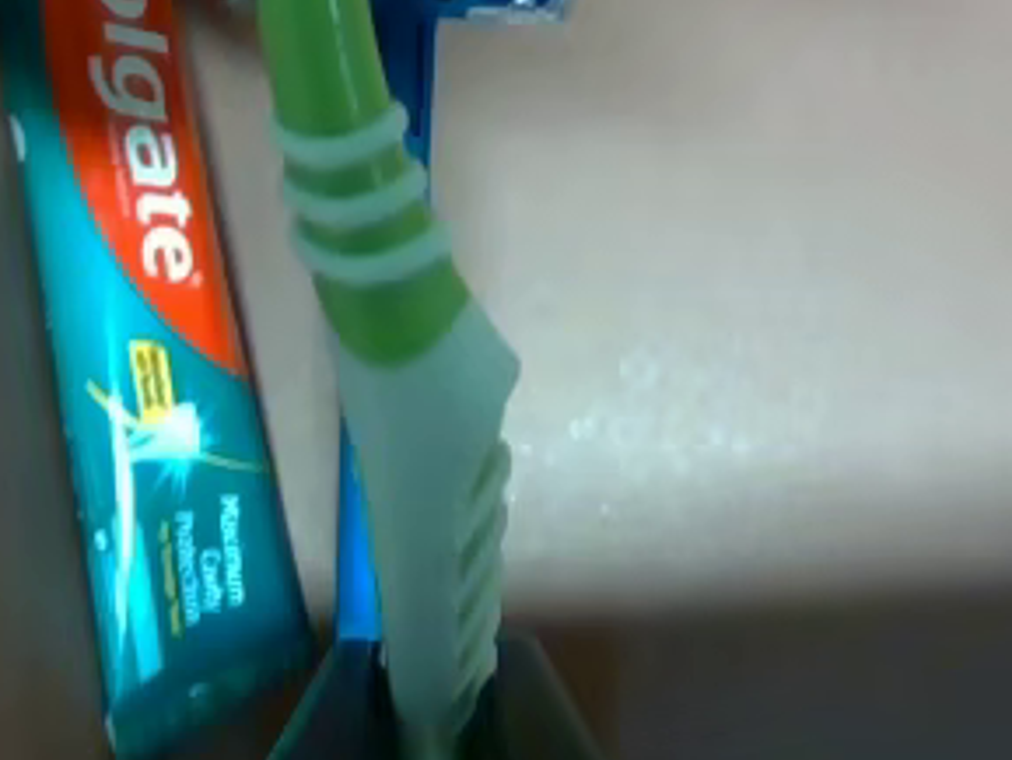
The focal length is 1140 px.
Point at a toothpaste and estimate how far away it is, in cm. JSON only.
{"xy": [197, 593], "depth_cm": 15.9}
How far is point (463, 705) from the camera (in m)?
0.084
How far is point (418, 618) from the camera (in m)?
0.085
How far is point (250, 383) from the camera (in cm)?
16.3
